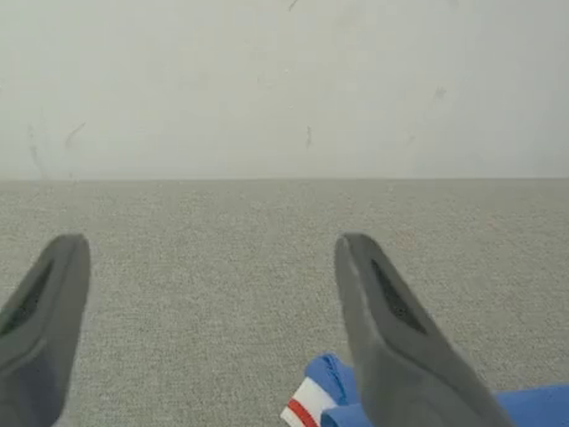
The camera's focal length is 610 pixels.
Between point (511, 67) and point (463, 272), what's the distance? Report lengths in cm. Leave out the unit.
31.8
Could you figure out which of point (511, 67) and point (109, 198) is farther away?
point (511, 67)
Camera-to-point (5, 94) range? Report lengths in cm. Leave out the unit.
52.7
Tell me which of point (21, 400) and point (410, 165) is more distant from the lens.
point (410, 165)
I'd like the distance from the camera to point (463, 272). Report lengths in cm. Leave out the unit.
36.4
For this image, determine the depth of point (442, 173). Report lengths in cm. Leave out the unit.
65.0
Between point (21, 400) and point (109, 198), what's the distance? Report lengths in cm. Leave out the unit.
36.8
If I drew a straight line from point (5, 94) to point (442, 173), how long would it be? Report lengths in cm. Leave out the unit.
43.9
